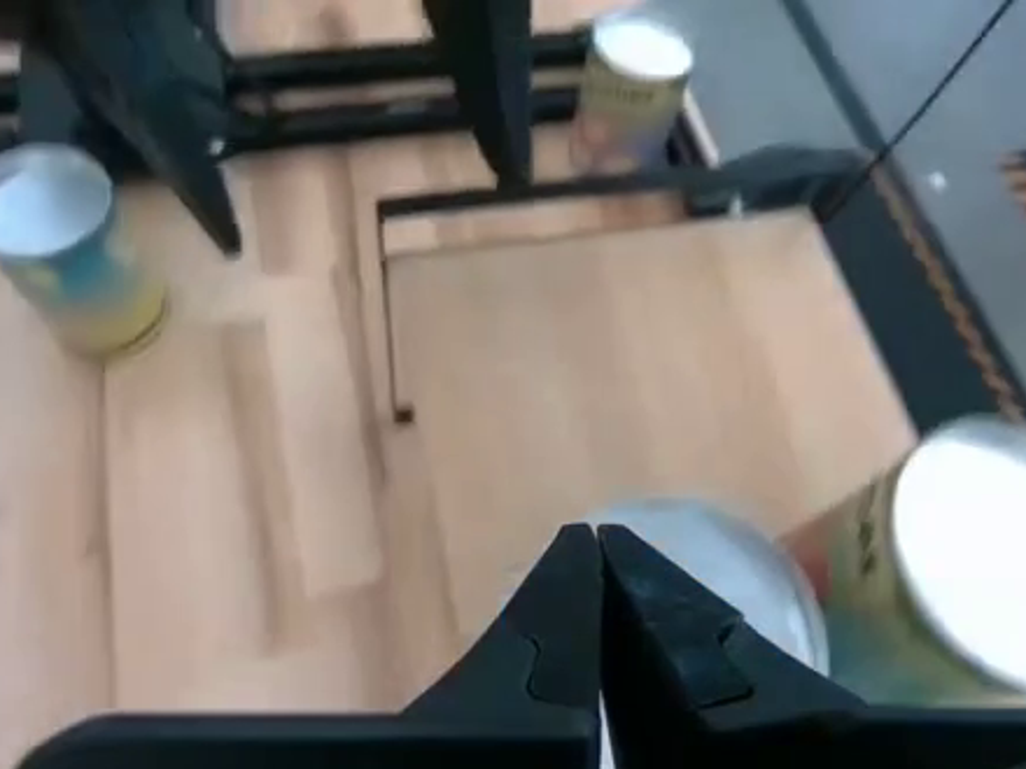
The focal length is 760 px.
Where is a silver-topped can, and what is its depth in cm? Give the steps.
Position in the image: (640, 61)
Opposite edges: (581, 83), (681, 104)
Apparent span = sqrt((681 - 581)^2 + (104 - 83)^2) = 102 px
Physical span: about 6.4 cm
Distance = focal length * physical span / apparent span = 760 * 6.4 / 102 = 47.7 cm
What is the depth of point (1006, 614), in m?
0.175
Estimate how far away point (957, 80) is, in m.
1.959
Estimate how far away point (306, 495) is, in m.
0.417
